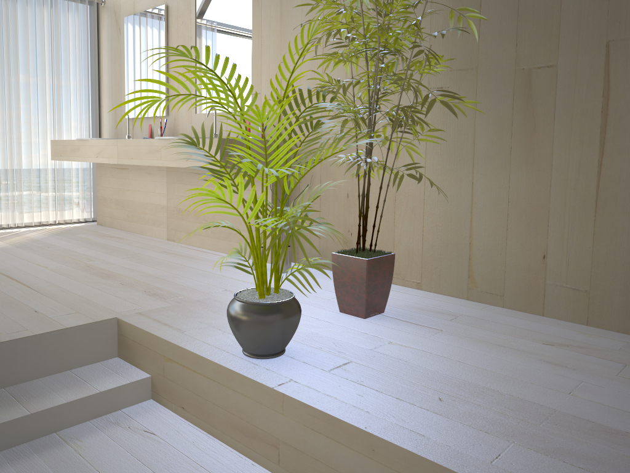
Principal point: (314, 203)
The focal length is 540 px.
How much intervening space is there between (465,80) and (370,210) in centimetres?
86

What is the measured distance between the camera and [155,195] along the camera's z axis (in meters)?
4.34

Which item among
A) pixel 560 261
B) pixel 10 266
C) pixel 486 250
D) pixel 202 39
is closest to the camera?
pixel 560 261

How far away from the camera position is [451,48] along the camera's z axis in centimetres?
265

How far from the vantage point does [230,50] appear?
150 inches

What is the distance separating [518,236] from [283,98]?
4.36ft

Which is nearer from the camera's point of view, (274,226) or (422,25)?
(274,226)

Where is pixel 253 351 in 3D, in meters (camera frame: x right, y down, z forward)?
(-0.21, 0.49, 1.83)

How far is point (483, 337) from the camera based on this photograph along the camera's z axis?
2.12 meters

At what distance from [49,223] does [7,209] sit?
1.21 feet

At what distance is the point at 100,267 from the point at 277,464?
203 cm

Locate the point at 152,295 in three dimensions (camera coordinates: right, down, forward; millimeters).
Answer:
(-786, 443, 2641)

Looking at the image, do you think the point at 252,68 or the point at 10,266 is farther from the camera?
the point at 252,68

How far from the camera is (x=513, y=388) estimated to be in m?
1.65

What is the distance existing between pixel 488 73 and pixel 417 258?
3.22ft

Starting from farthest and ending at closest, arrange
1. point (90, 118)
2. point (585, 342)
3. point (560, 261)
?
point (90, 118), point (560, 261), point (585, 342)

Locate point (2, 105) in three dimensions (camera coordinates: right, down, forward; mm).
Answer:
(-2583, -815, 4497)

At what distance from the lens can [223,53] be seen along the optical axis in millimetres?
3866

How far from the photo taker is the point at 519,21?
2413 millimetres

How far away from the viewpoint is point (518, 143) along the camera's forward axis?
2.45 meters

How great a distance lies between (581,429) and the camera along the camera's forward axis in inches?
55.5

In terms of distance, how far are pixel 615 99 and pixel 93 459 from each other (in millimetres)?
2292

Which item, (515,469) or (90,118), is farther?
(90,118)
